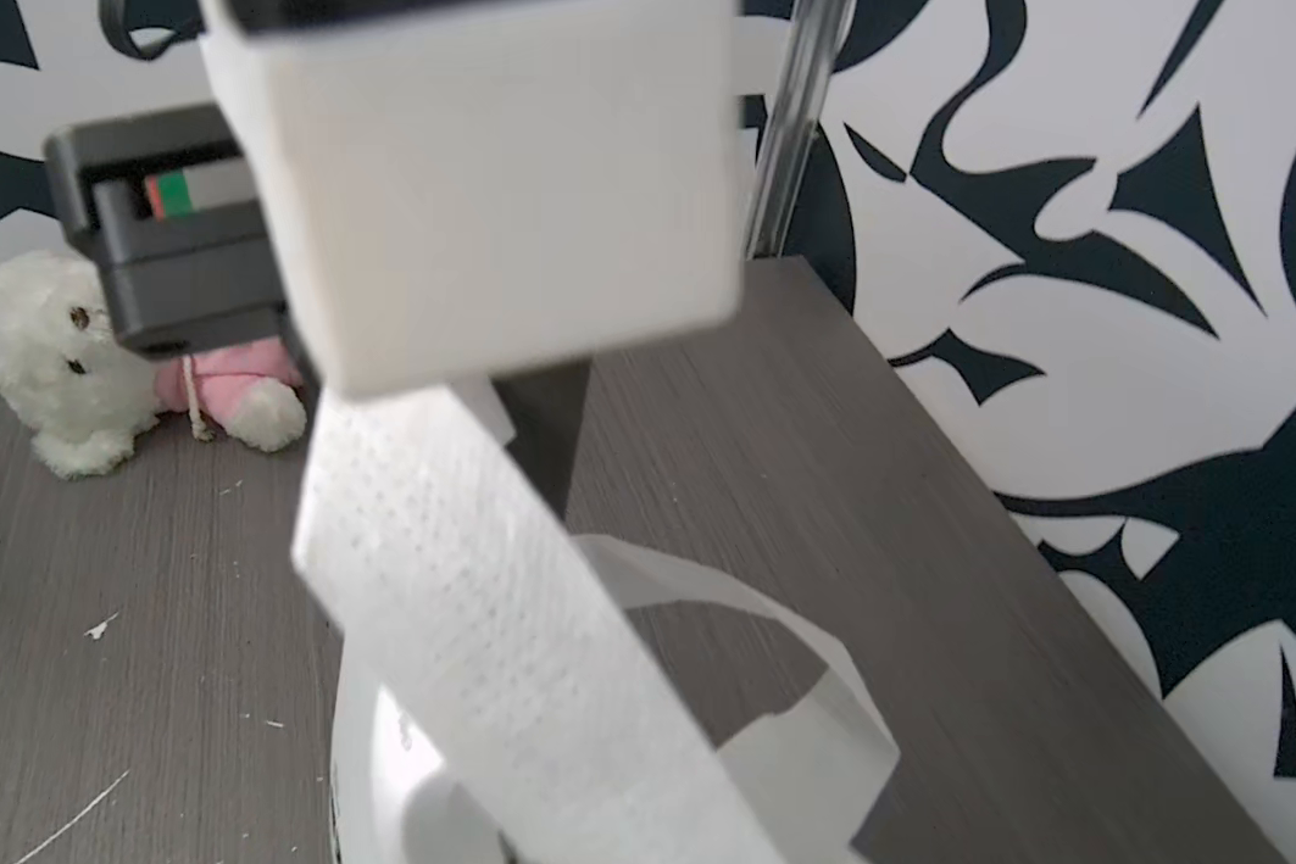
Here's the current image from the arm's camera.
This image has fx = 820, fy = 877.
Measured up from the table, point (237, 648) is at 0.0 cm.
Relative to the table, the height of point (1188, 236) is 18.7 cm.
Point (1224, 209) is 20.5 cm above the table.
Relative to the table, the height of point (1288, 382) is 15.8 cm.
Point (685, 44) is 37.4 cm above the table.
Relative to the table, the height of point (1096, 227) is 16.4 cm.
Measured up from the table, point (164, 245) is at 33.2 cm.
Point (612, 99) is 37.2 cm above the table.
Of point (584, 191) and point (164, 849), point (584, 191) is higher.
